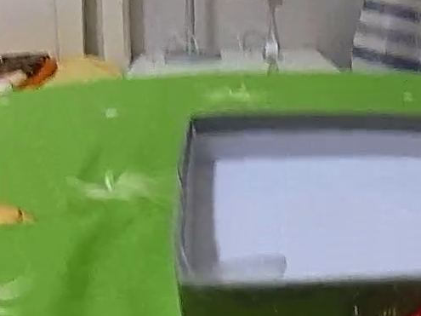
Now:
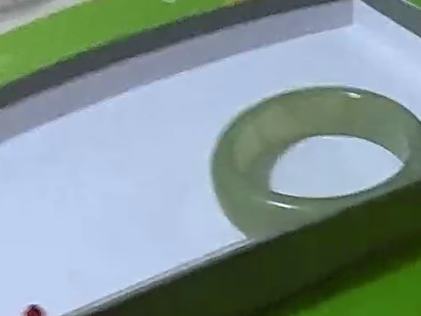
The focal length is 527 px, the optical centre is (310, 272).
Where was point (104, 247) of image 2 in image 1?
out of view
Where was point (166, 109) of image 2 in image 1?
out of view
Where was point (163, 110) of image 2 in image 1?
out of view
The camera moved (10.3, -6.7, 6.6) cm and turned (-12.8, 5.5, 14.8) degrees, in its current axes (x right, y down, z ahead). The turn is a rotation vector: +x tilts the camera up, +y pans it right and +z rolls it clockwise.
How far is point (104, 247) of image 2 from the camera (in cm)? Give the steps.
Same point in image 1: out of view, so can't triangulate
Estimated depth: about 17.5 cm
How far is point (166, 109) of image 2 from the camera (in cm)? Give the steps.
Same point in image 1: out of view, so can't triangulate
Estimated depth: about 23.3 cm
